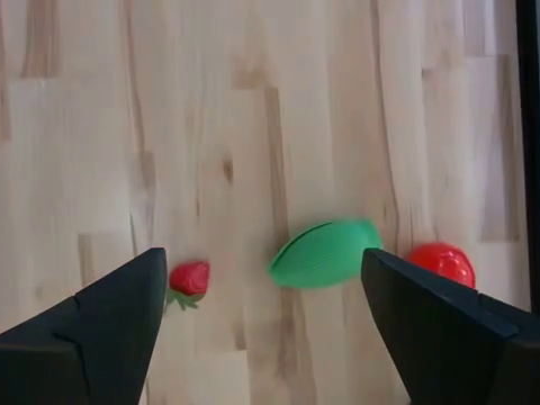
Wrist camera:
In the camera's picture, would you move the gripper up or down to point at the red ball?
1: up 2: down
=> 2: down
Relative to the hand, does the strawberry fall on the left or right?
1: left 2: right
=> 1: left
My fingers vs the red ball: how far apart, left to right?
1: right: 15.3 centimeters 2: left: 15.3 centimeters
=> 1: right: 15.3 centimeters
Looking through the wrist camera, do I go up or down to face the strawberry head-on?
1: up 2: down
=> 2: down
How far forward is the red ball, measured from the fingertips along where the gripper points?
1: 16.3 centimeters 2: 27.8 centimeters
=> 1: 16.3 centimeters
